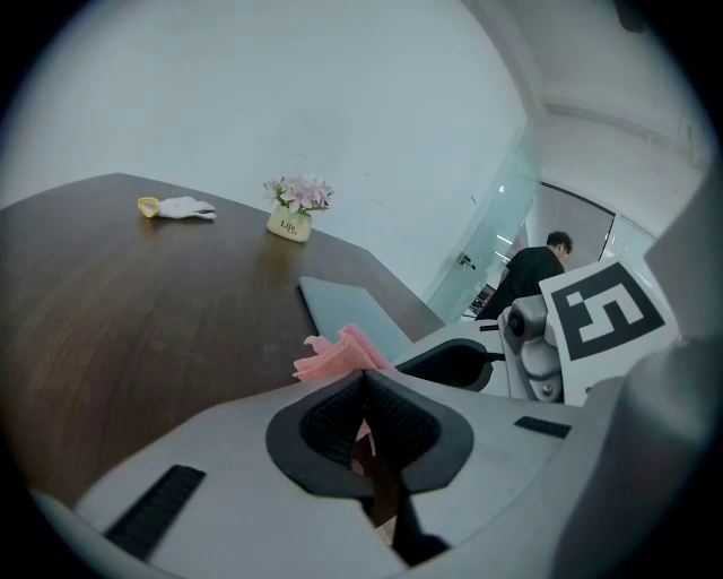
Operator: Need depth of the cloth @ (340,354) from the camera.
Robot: About 0.11 m from the camera.
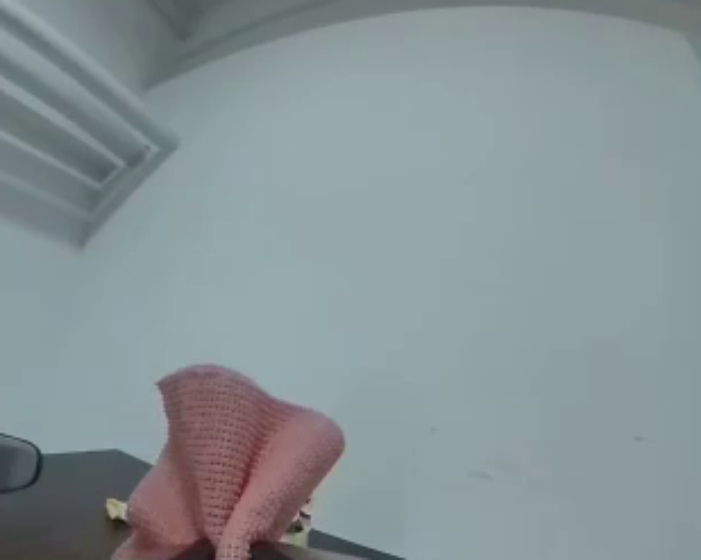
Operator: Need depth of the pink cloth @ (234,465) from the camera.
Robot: About 0.10 m from the camera.
